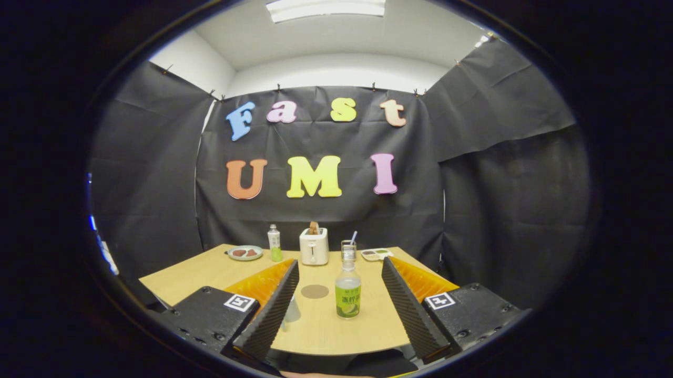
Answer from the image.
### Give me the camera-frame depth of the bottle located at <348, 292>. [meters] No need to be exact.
Roughly 0.30 m.

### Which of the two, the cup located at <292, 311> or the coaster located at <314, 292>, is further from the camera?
The coaster is more distant.

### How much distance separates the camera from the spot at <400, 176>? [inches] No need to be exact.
It's about 42 in away.

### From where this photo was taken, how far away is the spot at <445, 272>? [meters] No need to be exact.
0.89 m.

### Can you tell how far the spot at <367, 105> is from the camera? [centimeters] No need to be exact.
It's roughly 112 cm from the lens.

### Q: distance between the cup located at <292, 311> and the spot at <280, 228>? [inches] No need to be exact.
They're about 30 in apart.

